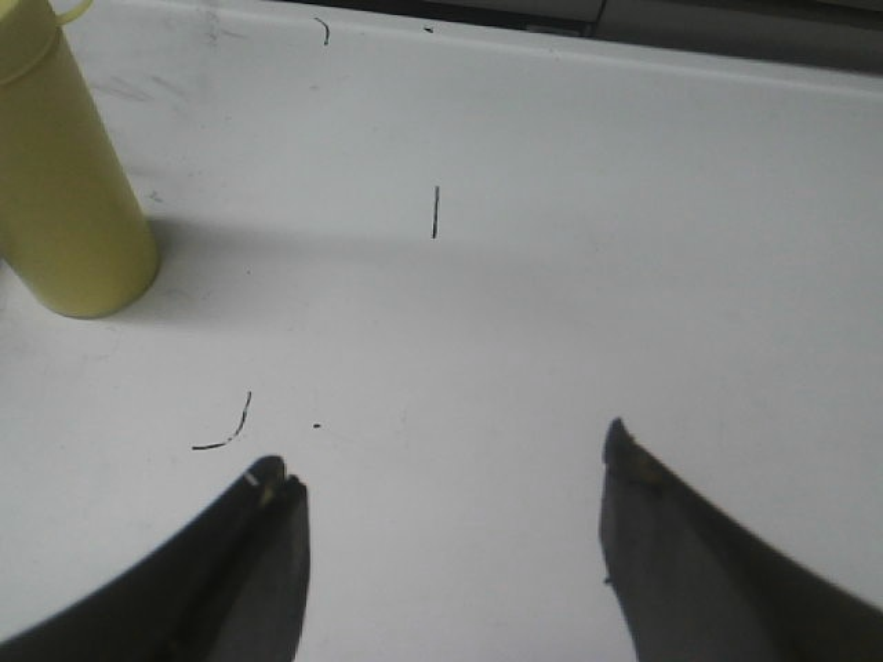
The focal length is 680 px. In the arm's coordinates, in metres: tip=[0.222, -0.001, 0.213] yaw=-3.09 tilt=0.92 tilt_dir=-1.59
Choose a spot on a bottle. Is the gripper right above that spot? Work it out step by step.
Bottle: at (77, 242)
Spot straight below the gripper: (415, 643)
Error right in the image ≈ -0.148 m
Error up in the image ≈ 0.150 m
Image right, in the arm's axes = (cos(yaw), sin(yaw)) = (cos(-3.09), sin(-3.09)) = (-0.999, -0.052)
Image up, in the arm's axes = (-sin(yaw), cos(yaw)) = (0.052, -0.999)
Move = error right × image right + error up × image up = -0.148 × (-0.999, -0.052) + 0.150 × (0.052, -0.999) = (0.156, -0.142) m
Goal = tip + move = (0.222, -0.001) + (0.156, -0.142) = (0.378, -0.143) m
Length of the move = √(0.156² + (-0.142)²) = 0.211 m
Lined up (within 0.02 m)? 0.211 ≥ 0.02, so no
